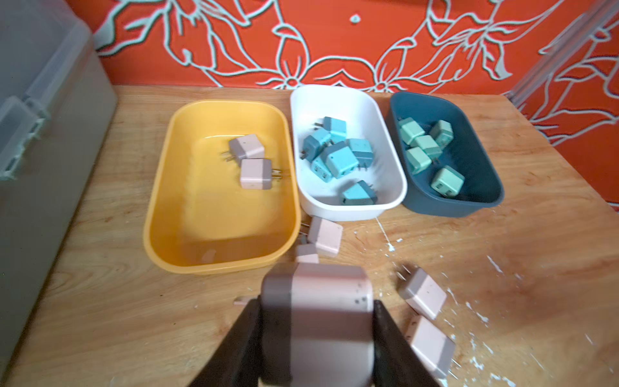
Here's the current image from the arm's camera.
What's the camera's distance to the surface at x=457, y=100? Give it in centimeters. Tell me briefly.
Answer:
Roughly 58.5 cm from the viewpoint.
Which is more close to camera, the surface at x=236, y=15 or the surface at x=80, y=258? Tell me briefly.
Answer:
I'd say the surface at x=80, y=258.
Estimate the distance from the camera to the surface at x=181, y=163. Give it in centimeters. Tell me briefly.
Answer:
That's 31.2 cm.
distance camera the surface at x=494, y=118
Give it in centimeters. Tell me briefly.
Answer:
Depth: 56.7 cm.
